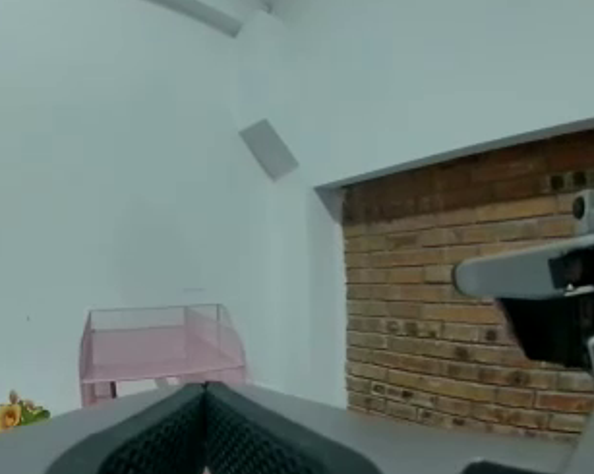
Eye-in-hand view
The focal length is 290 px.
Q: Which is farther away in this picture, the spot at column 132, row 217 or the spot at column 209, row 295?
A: The spot at column 209, row 295
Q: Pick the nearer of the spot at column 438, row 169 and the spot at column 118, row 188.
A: The spot at column 118, row 188
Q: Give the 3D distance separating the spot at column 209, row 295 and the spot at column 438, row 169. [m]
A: 0.831 m
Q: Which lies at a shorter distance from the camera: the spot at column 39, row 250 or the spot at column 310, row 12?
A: The spot at column 39, row 250
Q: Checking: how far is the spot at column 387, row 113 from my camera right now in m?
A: 0.909 m
